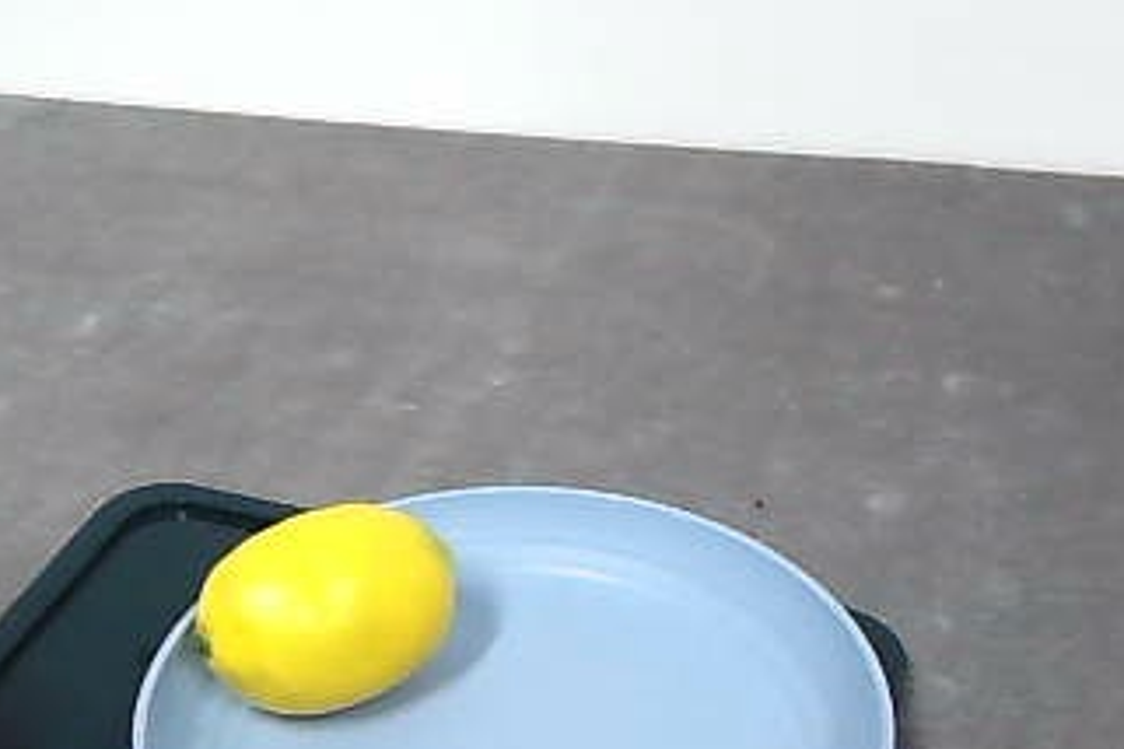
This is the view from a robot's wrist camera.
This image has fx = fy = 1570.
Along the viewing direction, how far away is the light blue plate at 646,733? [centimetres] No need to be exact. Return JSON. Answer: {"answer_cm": 44}
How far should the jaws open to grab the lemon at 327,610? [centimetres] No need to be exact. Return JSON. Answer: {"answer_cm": 7}
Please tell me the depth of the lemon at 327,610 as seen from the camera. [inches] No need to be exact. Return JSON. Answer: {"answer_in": 17}
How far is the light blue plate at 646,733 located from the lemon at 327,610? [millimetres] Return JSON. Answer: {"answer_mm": 96}
